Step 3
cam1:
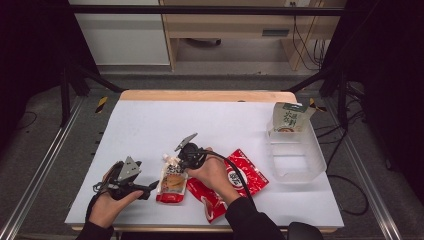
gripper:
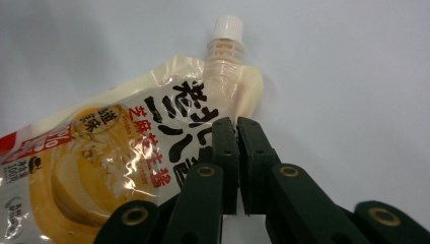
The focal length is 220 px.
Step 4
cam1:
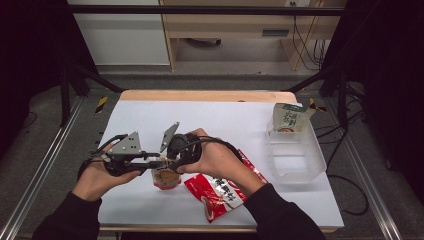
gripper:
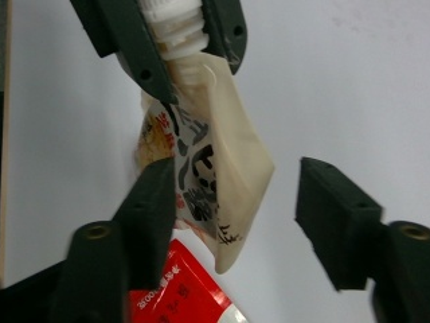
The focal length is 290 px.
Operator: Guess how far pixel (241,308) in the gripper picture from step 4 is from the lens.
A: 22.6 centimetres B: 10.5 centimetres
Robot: A: 22.6 centimetres
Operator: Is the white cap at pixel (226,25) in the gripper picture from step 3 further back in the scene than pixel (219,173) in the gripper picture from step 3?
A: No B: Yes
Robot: B: Yes
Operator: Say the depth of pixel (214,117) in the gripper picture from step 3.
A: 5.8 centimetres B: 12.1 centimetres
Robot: B: 12.1 centimetres
